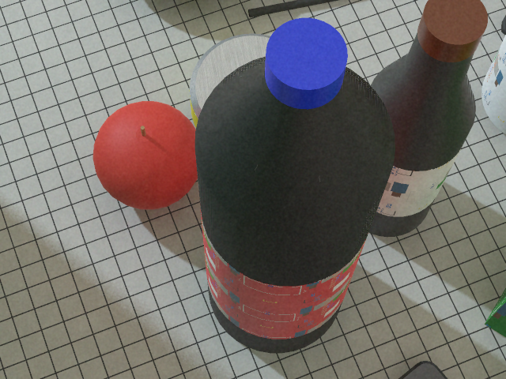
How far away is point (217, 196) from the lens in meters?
0.43

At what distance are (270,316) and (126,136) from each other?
153 millimetres

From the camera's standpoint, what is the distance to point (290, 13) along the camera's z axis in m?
0.73

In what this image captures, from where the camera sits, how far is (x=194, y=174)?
644 millimetres

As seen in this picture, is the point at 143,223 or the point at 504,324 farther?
the point at 143,223

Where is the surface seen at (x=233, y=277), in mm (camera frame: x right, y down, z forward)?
(-10, 45, 517)

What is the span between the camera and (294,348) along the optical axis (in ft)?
2.09

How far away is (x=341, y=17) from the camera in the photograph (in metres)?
0.73

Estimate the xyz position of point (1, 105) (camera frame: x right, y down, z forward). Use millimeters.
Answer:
(-175, -59, 704)

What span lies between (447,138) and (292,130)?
0.17 meters

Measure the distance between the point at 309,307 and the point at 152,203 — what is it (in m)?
0.14

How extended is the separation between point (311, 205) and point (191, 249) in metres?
0.26

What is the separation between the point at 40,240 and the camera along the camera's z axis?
2.193 feet

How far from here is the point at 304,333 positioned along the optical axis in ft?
1.98

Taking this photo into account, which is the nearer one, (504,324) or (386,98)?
(386,98)

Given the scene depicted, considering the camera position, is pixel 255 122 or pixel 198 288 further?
pixel 198 288

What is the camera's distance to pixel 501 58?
0.65 meters

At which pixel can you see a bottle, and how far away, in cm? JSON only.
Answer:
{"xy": [289, 185], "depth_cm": 40.9}
